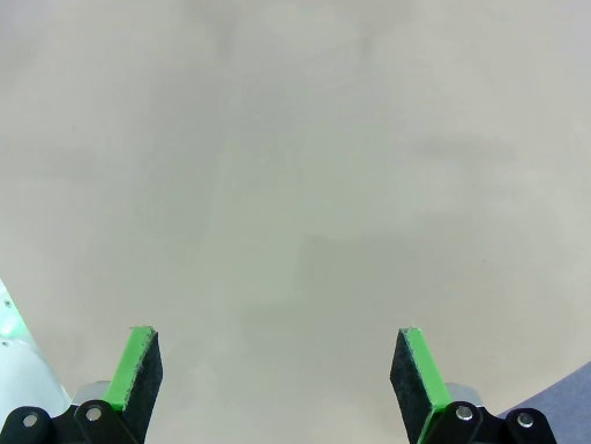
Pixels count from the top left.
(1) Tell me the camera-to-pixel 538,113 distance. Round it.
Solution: 0.30 meters.
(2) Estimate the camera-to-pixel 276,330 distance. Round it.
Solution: 0.33 meters.
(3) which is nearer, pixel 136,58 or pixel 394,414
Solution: Pixel 136,58.
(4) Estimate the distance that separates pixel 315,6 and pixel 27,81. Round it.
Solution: 0.22 meters.
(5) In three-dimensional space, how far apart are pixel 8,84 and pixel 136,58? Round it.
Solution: 0.11 meters.
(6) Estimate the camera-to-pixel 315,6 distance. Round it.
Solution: 0.27 meters.
